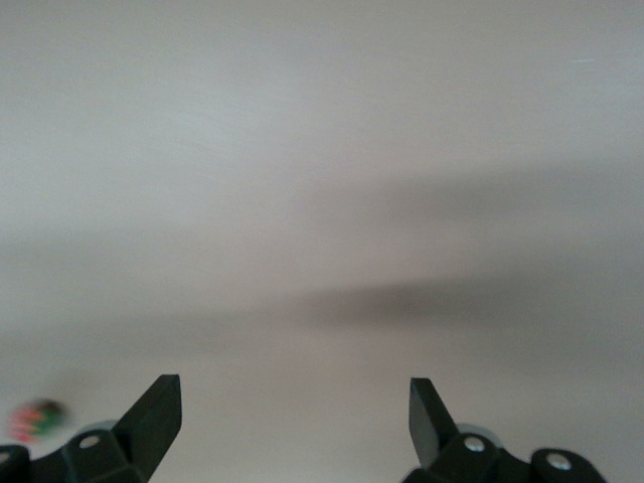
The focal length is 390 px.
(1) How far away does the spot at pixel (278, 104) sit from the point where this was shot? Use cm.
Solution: 27.4
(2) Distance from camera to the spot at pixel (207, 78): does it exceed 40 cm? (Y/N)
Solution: N
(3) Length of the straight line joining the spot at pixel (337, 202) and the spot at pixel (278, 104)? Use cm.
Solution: 8.1
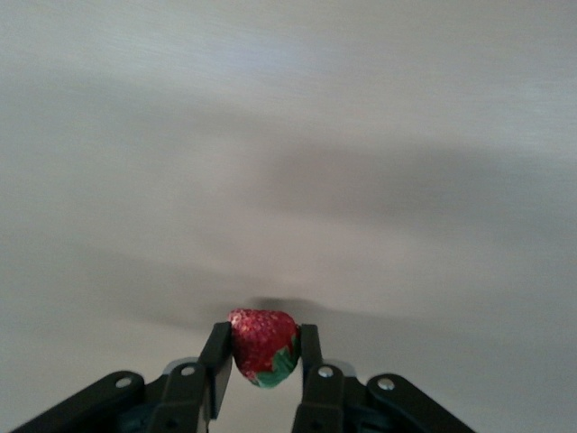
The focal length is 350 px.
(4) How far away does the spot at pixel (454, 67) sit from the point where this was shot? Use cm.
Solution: 13.9
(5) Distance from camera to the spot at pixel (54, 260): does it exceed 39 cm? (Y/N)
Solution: N
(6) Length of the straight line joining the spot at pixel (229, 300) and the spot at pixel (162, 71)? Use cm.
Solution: 11.3
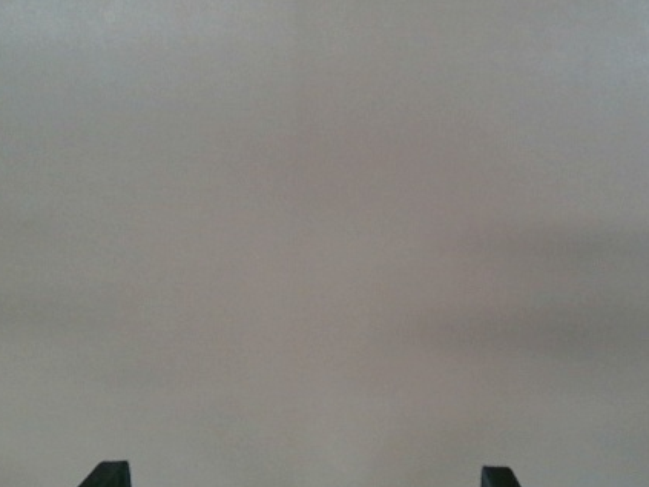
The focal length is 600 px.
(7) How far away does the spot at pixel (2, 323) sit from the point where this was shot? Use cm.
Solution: 65.4
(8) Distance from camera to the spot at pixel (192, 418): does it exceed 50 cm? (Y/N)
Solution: Y
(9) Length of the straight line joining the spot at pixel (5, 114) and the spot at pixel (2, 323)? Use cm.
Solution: 22.4
